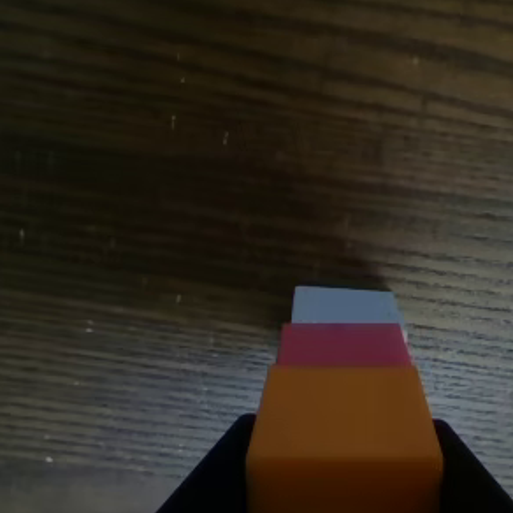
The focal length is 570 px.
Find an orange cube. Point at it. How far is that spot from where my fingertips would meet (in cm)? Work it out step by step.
Where the fingertips would meet: pixel (337, 453), depth ~ 9.7 cm
Orange cube: pixel (345, 452), depth ~ 7.7 cm
Ahead = object depth - fingertip depth = 7.7 - 9.7 = -2.0 cm
Right of the fingertips ~ 0.1 cm
Down from the fingertips ~ -0.7 cm
Total distance = sqrt(ahead**2 + right**2 + down**2) = sqrt((-2.0)**2 + 0.1**2 + (-0.7)**2) = 2.1 cm
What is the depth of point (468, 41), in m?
0.136
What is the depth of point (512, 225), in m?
0.147
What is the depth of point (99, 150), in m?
0.139
